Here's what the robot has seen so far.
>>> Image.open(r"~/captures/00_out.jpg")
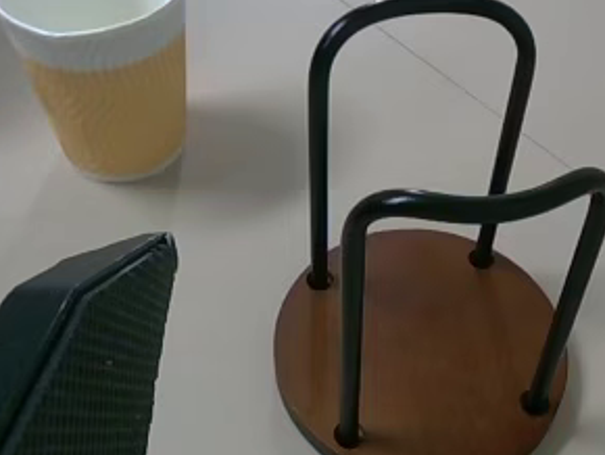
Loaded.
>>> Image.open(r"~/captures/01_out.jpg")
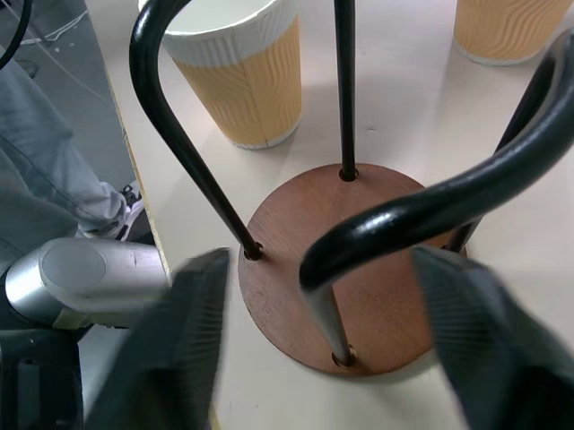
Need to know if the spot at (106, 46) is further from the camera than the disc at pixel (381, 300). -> Yep.
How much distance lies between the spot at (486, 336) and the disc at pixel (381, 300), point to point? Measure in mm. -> I get 96 mm.
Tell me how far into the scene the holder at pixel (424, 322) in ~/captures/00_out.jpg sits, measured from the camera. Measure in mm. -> About 303 mm.
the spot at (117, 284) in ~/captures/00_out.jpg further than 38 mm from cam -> Yep.
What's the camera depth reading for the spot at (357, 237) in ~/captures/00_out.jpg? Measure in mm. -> Around 203 mm.
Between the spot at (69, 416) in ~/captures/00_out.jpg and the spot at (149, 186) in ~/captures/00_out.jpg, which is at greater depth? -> I'd go with the spot at (149, 186) in ~/captures/00_out.jpg.
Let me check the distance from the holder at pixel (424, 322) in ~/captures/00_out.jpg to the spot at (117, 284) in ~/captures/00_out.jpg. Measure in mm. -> It comes to 227 mm.
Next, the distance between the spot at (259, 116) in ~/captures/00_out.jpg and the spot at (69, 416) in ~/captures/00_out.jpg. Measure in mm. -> It's about 321 mm.
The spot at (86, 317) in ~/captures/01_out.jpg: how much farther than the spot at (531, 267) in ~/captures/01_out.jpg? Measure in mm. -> Close to 175 mm.
